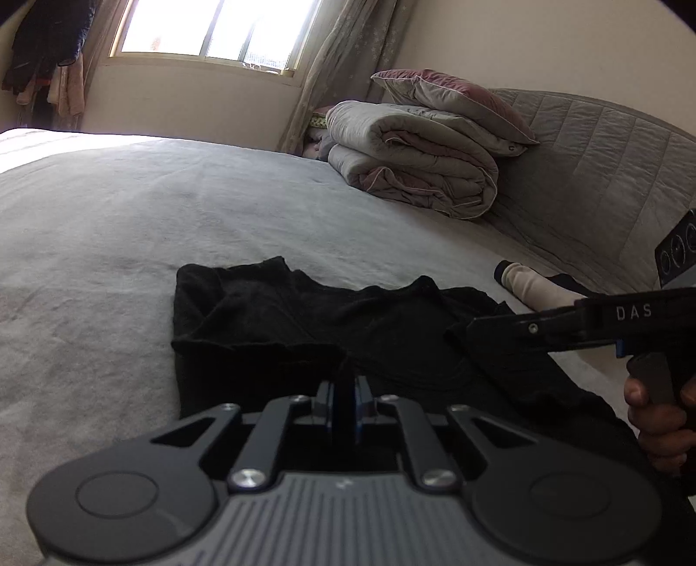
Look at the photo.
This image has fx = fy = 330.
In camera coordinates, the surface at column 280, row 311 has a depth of 23.0 centimeters.
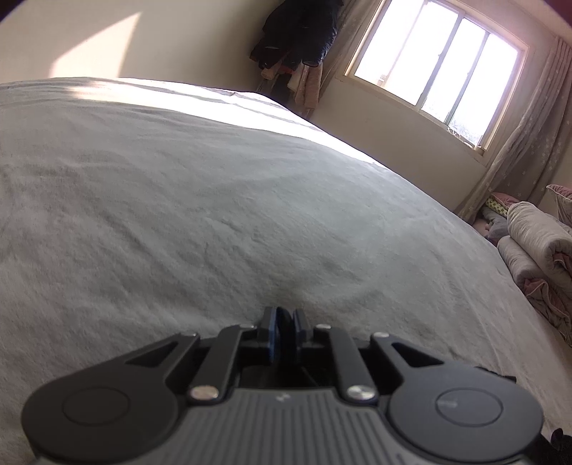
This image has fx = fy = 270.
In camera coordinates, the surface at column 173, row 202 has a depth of 20.2 centimeters.
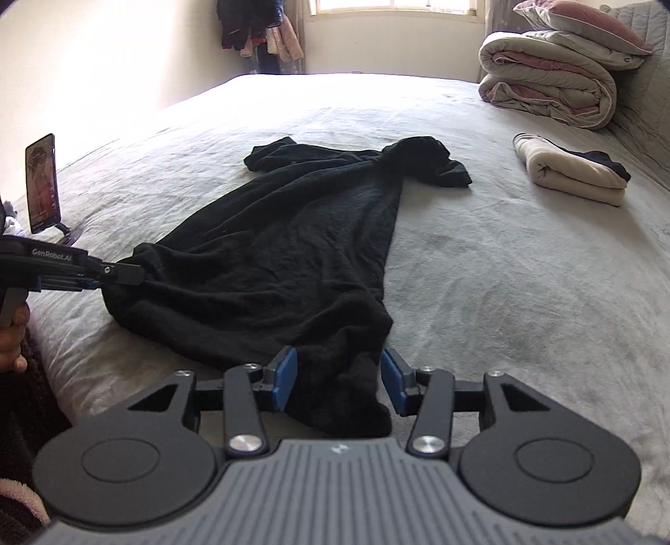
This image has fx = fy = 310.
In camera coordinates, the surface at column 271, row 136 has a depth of 60.1 centimeters.
